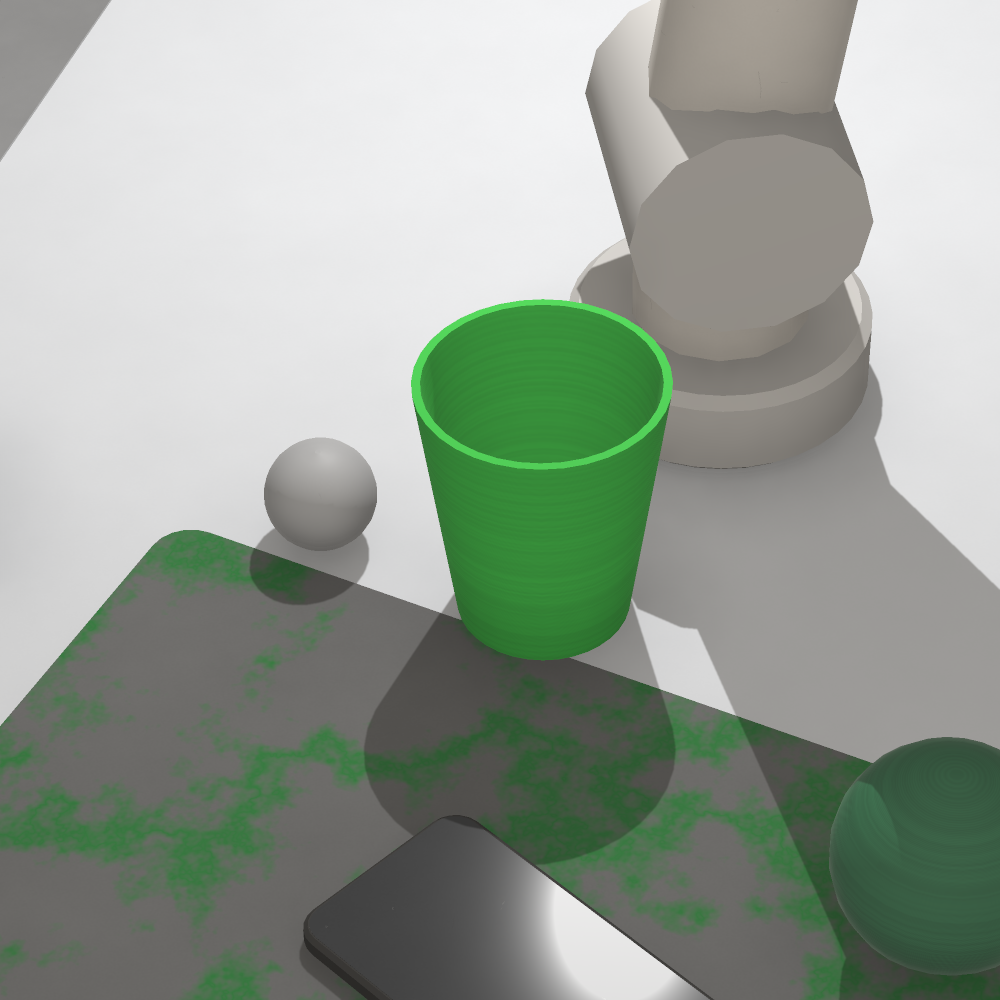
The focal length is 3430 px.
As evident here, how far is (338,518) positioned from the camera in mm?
1189

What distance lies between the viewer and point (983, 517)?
4.009 feet

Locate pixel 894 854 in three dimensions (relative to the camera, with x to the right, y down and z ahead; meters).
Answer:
(0.118, 0.106, 1.025)

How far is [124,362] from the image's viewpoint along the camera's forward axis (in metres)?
1.292

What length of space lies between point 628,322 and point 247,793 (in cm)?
20.2

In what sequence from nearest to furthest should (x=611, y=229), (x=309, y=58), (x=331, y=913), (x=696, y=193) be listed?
(x=331, y=913) < (x=696, y=193) < (x=611, y=229) < (x=309, y=58)

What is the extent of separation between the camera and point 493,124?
1.400 meters

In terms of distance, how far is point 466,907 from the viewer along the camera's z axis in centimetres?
107.9

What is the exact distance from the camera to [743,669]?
1168 mm

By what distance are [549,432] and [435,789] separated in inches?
5.40

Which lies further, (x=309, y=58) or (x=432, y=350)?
(x=309, y=58)

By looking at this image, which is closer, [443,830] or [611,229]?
[443,830]

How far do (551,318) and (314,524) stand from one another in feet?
0.366

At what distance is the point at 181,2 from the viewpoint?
4.817 ft

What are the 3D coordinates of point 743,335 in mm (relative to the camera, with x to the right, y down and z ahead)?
(87, -59, 1227)

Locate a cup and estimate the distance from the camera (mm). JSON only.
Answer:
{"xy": [542, 521], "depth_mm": 1115}

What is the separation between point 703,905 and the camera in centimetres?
108.9

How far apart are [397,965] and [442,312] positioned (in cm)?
33.0
